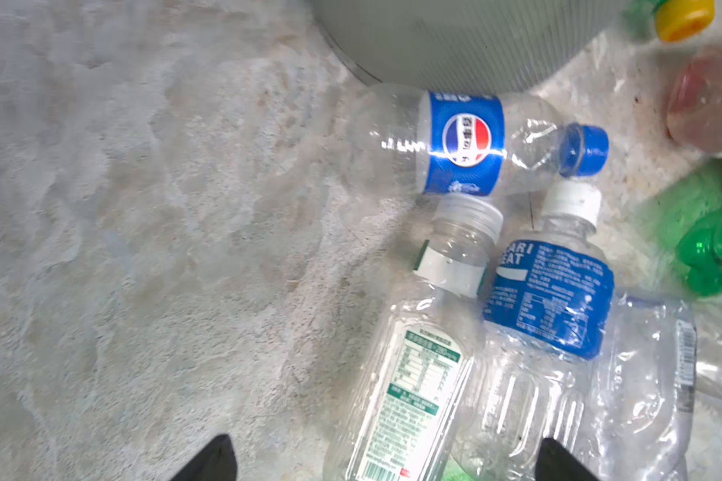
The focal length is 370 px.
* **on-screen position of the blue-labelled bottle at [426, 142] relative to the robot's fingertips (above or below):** above
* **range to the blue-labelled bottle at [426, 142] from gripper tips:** 5.9 inches
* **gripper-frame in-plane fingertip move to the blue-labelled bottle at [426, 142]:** 1.0 inches right, then 1.7 inches up
